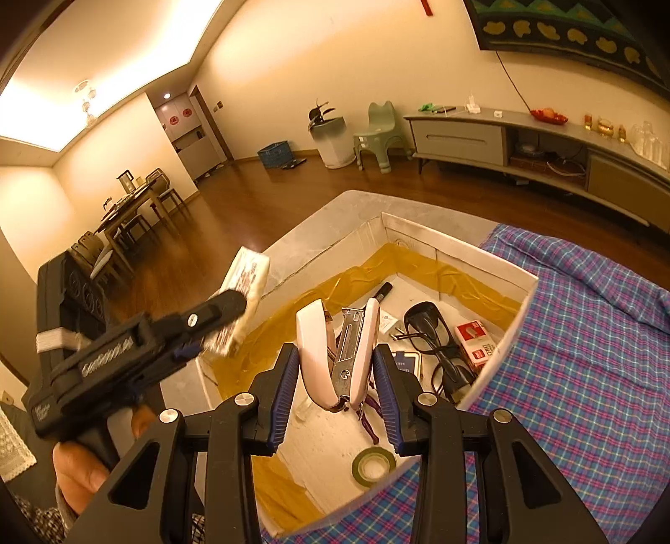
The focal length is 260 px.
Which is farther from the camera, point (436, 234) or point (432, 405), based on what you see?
point (436, 234)

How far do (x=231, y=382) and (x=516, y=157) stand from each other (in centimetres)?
155.1

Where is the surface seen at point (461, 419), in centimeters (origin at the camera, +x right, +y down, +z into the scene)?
(4.1, 4.3, 6.8)

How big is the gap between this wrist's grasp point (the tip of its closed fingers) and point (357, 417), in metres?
0.184

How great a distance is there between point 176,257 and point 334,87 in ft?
7.037

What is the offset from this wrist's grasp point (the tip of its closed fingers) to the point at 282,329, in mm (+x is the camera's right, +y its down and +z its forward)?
(-66, 20, 190)

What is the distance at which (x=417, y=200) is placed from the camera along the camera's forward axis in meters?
1.418

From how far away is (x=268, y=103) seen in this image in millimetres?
2580

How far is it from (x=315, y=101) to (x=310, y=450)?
8.912 feet

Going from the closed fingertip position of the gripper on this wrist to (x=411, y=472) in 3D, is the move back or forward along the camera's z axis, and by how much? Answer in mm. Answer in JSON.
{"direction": "forward", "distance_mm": 78}

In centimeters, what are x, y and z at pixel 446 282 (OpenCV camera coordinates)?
(14.3, -0.3, 30.6)

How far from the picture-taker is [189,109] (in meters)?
3.888

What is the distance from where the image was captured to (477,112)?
1.061 metres

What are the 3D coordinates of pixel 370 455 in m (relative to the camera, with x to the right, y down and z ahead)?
(0.039, 0.180, 0.228)

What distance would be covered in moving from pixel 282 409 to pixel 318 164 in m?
2.734

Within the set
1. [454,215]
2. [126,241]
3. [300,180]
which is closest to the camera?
[454,215]

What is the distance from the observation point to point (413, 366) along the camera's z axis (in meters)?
0.243

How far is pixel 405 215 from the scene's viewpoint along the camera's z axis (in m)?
0.523

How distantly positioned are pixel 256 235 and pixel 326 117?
51.37 inches

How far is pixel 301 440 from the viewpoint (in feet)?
0.881

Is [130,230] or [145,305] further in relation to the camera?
[130,230]

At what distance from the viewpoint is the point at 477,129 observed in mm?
1032

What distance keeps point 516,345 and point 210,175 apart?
5.639 metres

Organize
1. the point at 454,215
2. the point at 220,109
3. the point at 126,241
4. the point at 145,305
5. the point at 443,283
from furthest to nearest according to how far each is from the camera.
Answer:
the point at 220,109 → the point at 126,241 → the point at 145,305 → the point at 454,215 → the point at 443,283

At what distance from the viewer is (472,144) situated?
113.0cm

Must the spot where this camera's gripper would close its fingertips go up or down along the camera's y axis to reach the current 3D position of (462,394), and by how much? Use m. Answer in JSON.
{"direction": "down", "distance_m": 0.078}

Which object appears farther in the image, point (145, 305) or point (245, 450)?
point (145, 305)
